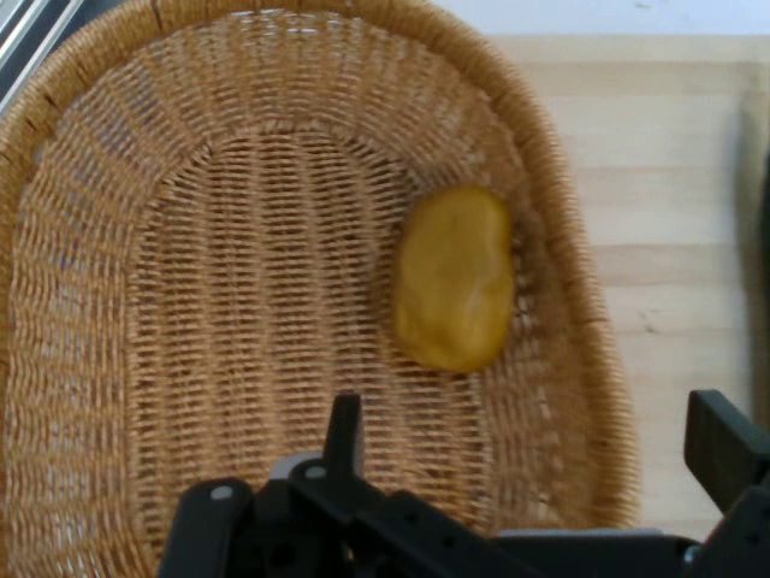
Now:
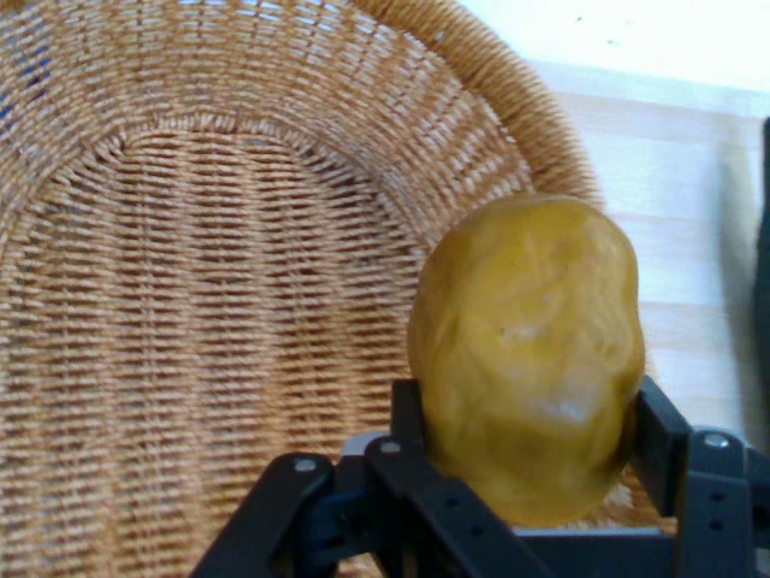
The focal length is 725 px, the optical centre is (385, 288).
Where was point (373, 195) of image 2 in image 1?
[403, 172]
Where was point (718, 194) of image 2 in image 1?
[738, 139]
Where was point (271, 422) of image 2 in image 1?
[323, 354]
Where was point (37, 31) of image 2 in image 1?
[140, 75]
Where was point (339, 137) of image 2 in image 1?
[375, 127]
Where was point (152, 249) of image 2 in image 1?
[233, 228]
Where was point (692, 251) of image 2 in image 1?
[706, 195]
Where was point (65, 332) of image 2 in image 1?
[175, 292]
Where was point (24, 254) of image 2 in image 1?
[145, 238]
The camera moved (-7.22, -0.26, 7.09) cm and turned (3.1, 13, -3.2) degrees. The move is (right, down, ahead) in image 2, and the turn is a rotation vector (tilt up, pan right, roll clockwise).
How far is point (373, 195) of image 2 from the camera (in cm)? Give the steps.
Match in image 1: (403, 172)
Lens distortion: small
Without the rotation = (403, 172) rotated by (-3.1, -13, 3.2) degrees = (243, 207)
Parallax in x = 243 − 373 = -130 px
Pixels from centre = 243 − 385 = -142 px
Depth = (focal length × move right − pixels from centre × move ahead) ÷ parallax = (725 × (-7.22) − (-142) × 7.09) ÷ (-130) = (-5234.5 − (-1006.78)) ÷ (-130) = -4227.72 ÷ (-130) = 32.5 cm
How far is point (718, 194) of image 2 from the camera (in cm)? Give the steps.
Match in image 1: (738, 139)
Lens distortion: small
Without the rotation = (738, 139) rotated by (-3.1, -13, 3.2) degrees = (556, 203)
Parallax in x = 556 − 718 = -162 px
Pixels from centre = 556 − 385 = 171 px
Depth = (focal length × move right − pixels from centre × move ahead) ÷ parallax = (725 × (-7.22) − 171 × 7.09) ÷ (-162) = (-5234.5 − 1212.39) ÷ (-162) = -6446.89 ÷ (-162) = 39.8 cm
